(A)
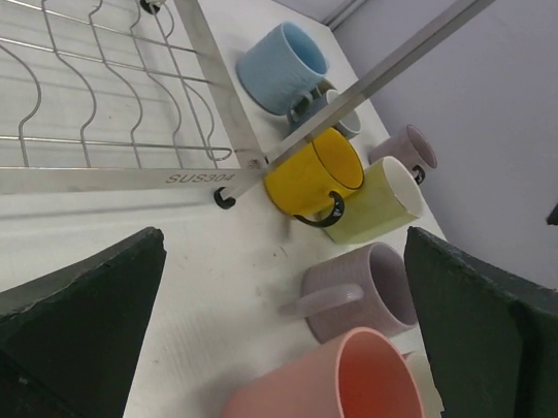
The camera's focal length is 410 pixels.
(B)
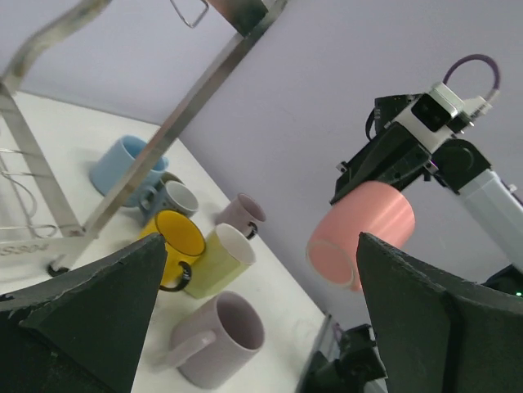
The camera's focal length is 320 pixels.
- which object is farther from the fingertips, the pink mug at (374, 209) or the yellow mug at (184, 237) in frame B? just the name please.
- The yellow mug
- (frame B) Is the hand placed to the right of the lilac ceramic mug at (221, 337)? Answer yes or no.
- Yes
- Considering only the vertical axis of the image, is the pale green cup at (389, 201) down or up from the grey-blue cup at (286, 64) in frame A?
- Down
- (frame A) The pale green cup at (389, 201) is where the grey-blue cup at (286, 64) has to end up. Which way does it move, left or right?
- Right
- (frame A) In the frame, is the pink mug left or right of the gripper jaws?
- Right
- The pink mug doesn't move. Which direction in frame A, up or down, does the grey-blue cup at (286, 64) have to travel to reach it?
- Down
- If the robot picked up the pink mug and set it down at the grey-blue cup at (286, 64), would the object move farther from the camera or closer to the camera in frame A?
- Farther
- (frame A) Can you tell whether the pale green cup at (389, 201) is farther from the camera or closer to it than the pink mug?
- Farther
